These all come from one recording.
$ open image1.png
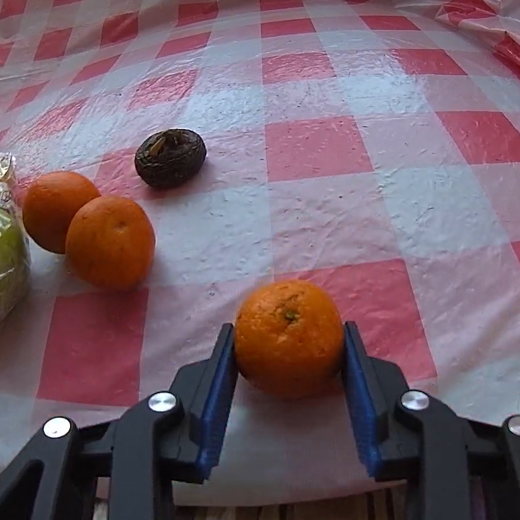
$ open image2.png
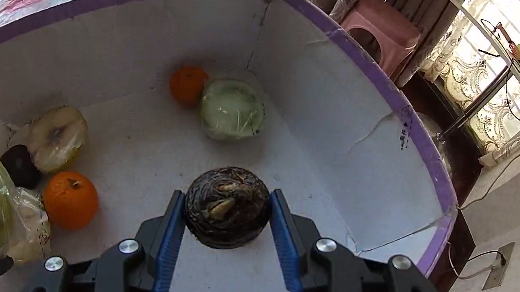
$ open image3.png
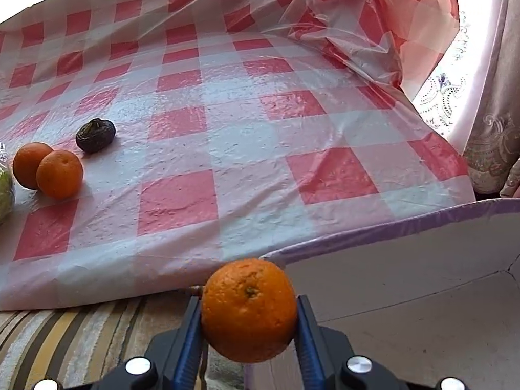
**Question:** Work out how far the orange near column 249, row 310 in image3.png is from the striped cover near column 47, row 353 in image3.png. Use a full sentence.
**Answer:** Taking depth into account, the orange near column 249, row 310 in image3.png and the striped cover near column 47, row 353 in image3.png are 13.1cm apart.

